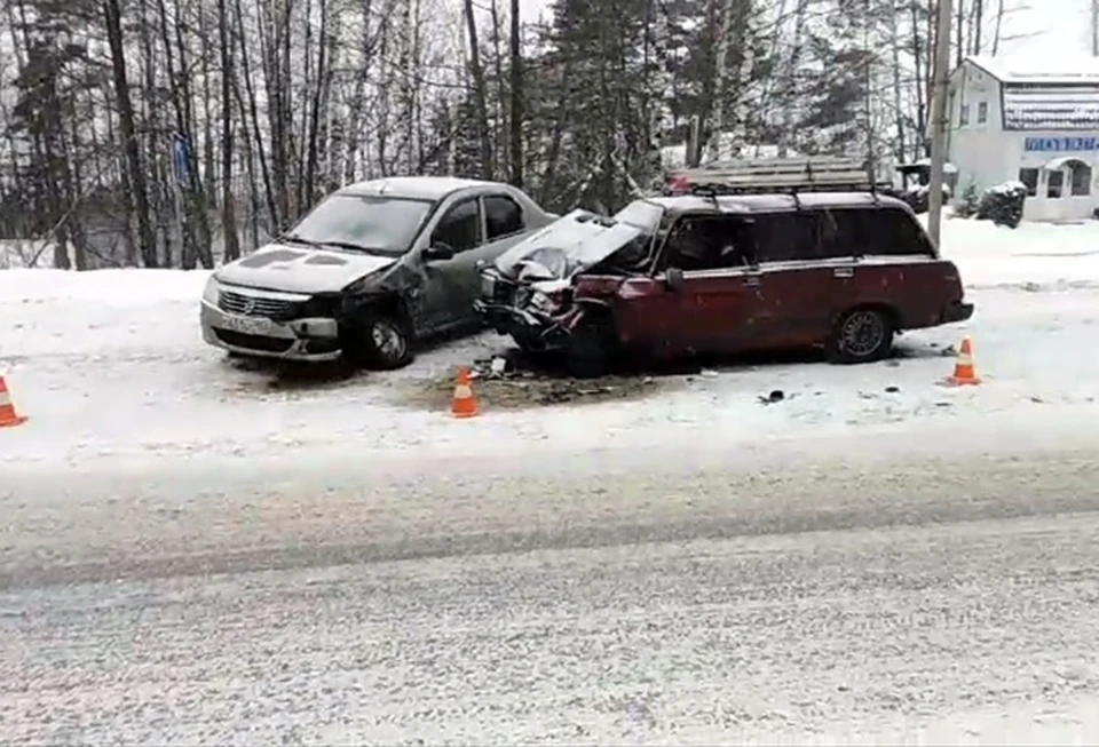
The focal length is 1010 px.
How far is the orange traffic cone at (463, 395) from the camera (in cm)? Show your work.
Edge pixels: (464, 366), (464, 418)
Actual size ≈ 41.6 cm
Apparent size = 418 - 366 = 52 px
Depth = focal length · actual size / apparent size = 1010 · 41.6 / 52 = 808.0 cm
